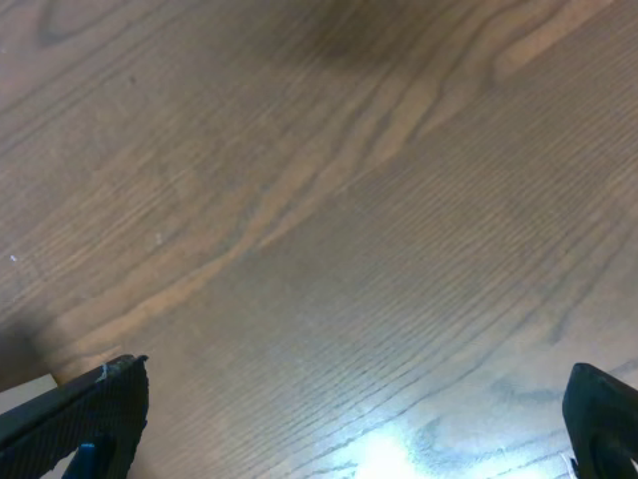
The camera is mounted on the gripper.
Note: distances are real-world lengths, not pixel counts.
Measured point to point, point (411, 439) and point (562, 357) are 127 millimeters apart.
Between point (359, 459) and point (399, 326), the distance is 108 millimeters.
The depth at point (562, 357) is 300 millimeters.
